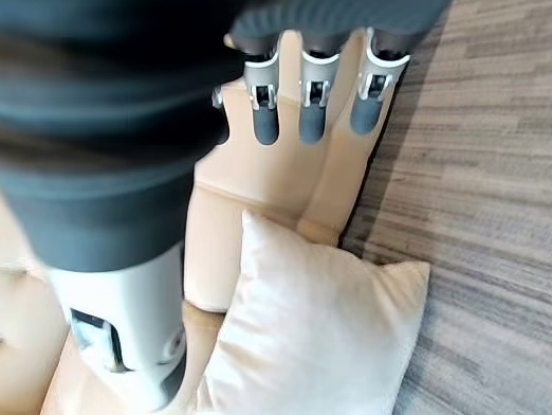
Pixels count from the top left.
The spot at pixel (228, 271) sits 54 cm from the camera.
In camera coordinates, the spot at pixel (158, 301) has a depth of 6 cm.
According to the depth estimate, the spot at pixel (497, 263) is 60 cm from the camera.
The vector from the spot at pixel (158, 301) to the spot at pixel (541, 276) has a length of 66 cm.
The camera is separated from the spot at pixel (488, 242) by 61 cm.
